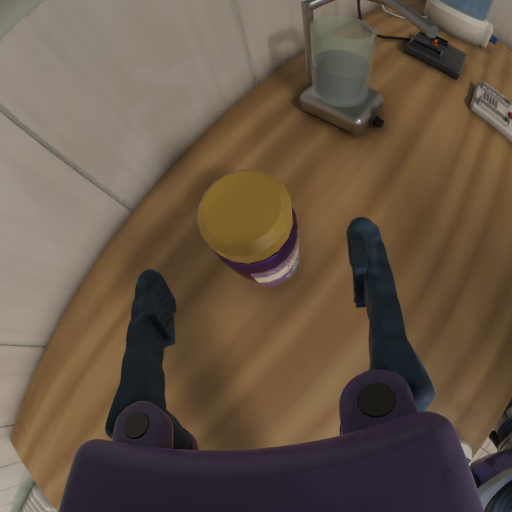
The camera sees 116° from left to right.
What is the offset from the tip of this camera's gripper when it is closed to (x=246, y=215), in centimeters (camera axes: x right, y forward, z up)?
(-0.4, -0.7, 2.6)

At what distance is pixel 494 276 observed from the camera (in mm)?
191

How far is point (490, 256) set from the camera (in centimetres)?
19.7

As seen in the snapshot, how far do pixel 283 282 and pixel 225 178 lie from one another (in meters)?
0.111

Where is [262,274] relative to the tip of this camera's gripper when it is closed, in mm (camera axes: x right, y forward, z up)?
(5, 28, -7)

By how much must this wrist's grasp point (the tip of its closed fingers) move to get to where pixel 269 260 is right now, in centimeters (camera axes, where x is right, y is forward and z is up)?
(0.9, 1.2, 0.2)

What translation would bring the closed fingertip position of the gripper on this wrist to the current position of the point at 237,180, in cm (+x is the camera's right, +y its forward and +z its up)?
(-0.9, 0.0, 4.7)

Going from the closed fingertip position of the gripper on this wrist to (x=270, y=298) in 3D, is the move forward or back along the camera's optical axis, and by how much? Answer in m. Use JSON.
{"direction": "forward", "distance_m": 0.098}

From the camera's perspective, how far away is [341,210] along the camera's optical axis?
243 mm

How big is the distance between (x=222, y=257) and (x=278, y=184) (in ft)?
0.181

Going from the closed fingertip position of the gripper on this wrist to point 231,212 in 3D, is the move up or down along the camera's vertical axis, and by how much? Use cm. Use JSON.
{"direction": "up", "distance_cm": 2.8}

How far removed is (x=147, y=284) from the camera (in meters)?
0.124

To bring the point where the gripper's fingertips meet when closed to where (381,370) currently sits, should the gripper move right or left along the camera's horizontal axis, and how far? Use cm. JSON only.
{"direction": "right", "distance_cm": 3.2}

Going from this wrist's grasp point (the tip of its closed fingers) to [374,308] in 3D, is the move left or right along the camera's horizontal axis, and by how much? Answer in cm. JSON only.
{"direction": "right", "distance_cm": 4.0}

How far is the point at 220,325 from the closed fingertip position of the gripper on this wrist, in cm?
12.1

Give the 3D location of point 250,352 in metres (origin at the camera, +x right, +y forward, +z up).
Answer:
(-0.005, 0.223, -0.090)

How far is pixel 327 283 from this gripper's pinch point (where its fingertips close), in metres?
0.115

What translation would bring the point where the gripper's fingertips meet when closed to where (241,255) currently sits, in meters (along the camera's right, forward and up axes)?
(-0.006, -0.007, 0.005)

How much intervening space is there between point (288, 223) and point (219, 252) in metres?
0.040

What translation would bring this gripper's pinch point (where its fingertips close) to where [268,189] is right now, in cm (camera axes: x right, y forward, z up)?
(0.8, -0.5, 4.0)
